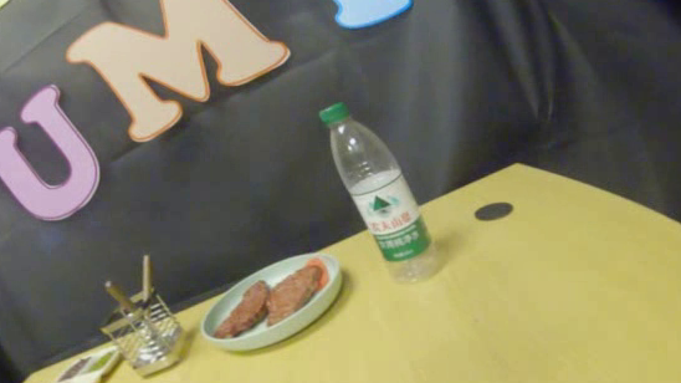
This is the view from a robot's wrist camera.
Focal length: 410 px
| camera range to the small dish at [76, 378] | 52.0 cm |
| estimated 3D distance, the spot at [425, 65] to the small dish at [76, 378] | 94.6 cm |
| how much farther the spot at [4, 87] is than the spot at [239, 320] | 24.6 cm |
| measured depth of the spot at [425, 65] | 77.5 cm |
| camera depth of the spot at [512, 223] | 52.5 cm |
